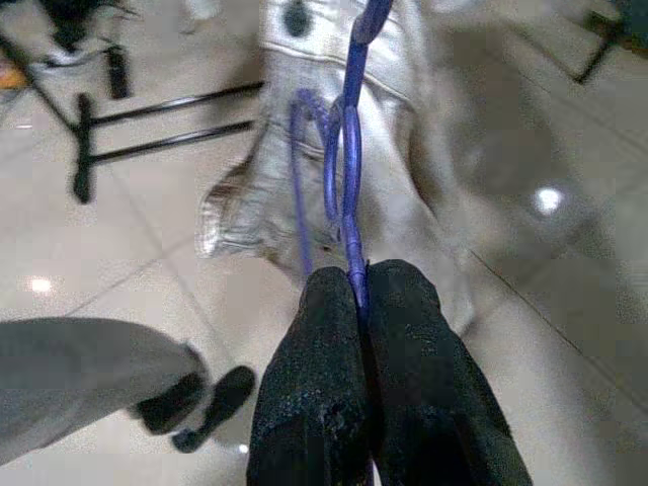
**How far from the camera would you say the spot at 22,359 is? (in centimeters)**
28.3 cm, roughly.

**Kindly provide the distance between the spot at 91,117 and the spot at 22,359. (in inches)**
Around 44.0 in, point to point.

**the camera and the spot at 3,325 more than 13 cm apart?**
yes

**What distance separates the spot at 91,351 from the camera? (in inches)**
About 13.3 in.

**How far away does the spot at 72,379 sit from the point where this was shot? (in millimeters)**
Approximately 310 mm.

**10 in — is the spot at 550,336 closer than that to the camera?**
no

